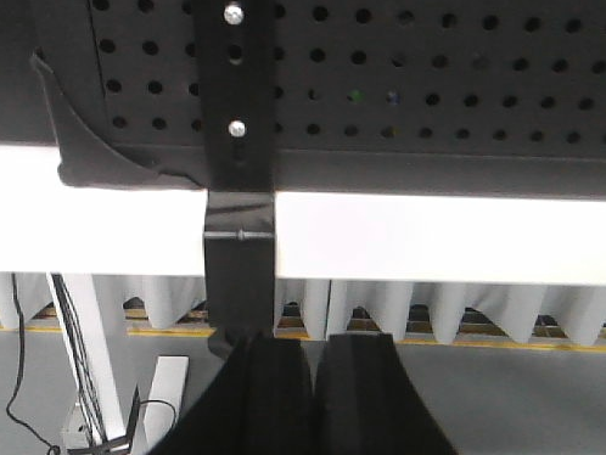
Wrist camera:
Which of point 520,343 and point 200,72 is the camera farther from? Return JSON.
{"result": "point 520,343"}
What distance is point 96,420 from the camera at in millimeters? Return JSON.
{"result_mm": 794}
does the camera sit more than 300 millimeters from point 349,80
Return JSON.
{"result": false}
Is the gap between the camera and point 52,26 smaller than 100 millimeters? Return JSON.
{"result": false}
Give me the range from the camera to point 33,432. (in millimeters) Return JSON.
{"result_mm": 1115}
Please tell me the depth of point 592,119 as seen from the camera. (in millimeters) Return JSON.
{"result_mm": 265}
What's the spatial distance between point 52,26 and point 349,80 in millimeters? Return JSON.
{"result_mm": 121}
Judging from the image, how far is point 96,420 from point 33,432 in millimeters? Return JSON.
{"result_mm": 411}
